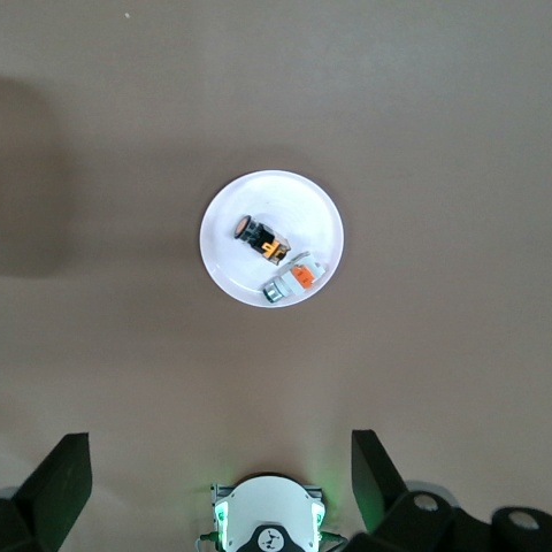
Projected onto the approach axis, the distance from the fingertips to the white plate at x=282, y=200 comes to 16.3 inches.
In its own frame, the gripper should go toward the white plate at x=282, y=200 by 2.2 inches to the right and 4.3 inches up.
